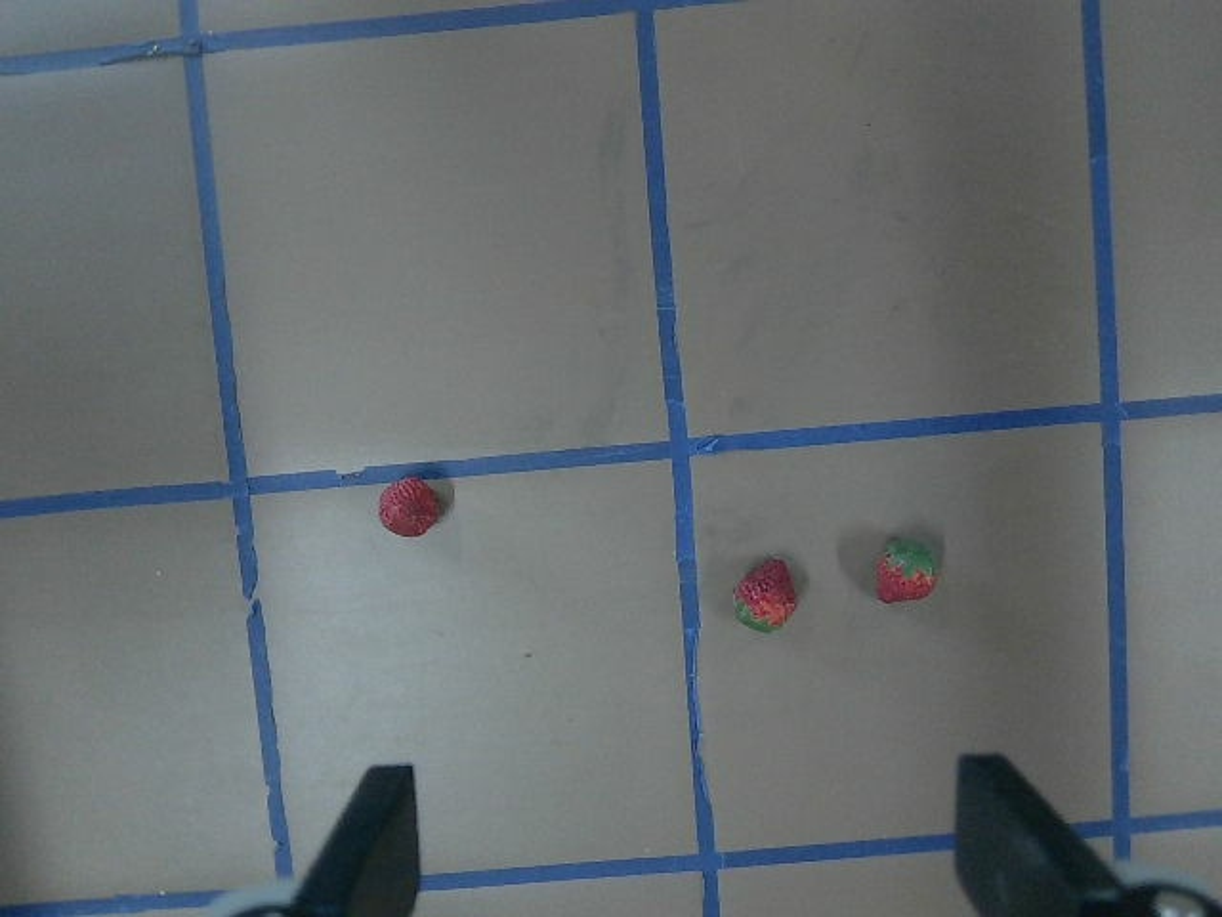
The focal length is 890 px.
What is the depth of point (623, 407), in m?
0.485
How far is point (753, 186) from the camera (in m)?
0.474
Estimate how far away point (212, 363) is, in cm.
48.3
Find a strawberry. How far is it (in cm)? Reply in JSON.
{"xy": [766, 597], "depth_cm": 46.6}
